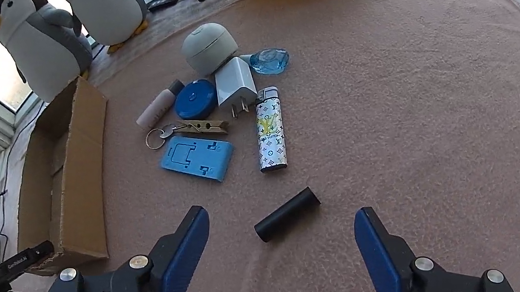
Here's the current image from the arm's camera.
Operator: Would the test x > width / 2 evaluate to true for the pink tube?
Robot: No.
Operator: In a left-right mirrored copy of the photo, which side of the black cylinder @ (287, 214) is the blue round tape on, right or left?
Robot: Right.
Operator: Pulled directly away from the camera, would the pink tube lead the way ahead of the black cylinder @ (287, 214)?
Robot: Yes.
Operator: If a horizontal line swept up the image from its bottom edge, which would it touch first, the black cylinder @ (287, 214) or the patterned lighter?
Robot: The black cylinder.
Operator: Reading the image line by line, starting at the top like a page of text, which of the white charger or the patterned lighter comes earlier?
Robot: The white charger.
Operator: Which side edge of the image, right or left, would the pink tube reach first if pushed sideways along the shortest route out?
Robot: Left.
